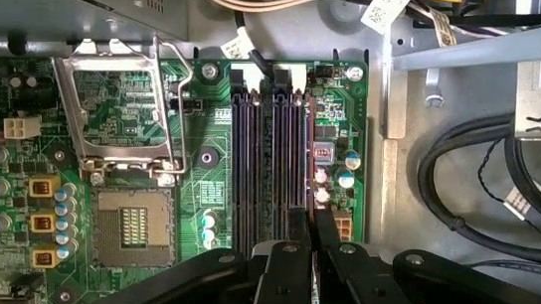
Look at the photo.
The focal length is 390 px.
Teleop here, how wide is the processor socket so I can set the jaws?
1: 40 mm
2: 105 mm
3: 65 mm
4: 25 mm
=> 1
What distance is the processor socket from the camera at?
1: 654 mm
2: 362 mm
3: 1184 mm
4: 200 mm
=> 4
